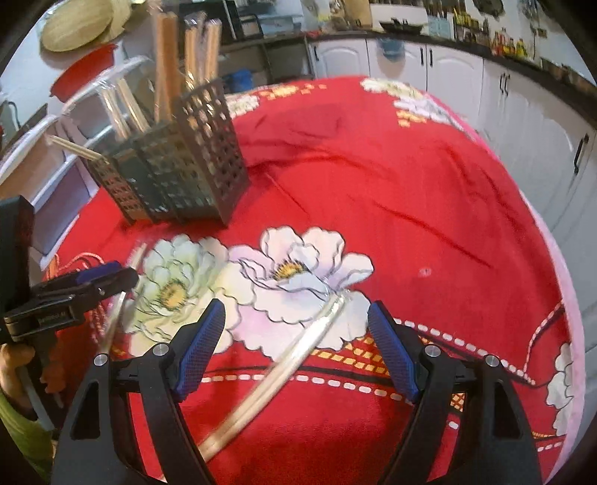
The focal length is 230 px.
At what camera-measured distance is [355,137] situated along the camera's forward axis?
24.7 cm

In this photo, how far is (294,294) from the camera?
150mm

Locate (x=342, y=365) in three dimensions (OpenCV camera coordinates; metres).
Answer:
(0.026, 0.067, 0.113)

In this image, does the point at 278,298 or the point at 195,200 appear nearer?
the point at 278,298

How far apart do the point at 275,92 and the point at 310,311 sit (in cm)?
48.4

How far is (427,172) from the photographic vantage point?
18.8 cm

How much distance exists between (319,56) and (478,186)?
5.603 feet

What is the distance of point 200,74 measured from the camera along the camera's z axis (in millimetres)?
155

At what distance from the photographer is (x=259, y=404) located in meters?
0.103

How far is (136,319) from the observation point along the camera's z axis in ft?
0.506

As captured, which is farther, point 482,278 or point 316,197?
point 316,197

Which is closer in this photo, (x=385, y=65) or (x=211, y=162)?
(x=211, y=162)

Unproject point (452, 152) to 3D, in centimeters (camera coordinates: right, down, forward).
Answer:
(17.5, -10.4, 19.6)

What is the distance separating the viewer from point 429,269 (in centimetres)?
13.6

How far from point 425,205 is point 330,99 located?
30.6cm

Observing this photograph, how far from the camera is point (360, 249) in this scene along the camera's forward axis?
159 millimetres

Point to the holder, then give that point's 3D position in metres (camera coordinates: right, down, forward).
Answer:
(175, 172), at (-0.103, -0.063, 0.170)

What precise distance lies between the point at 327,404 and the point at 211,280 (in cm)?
12.2
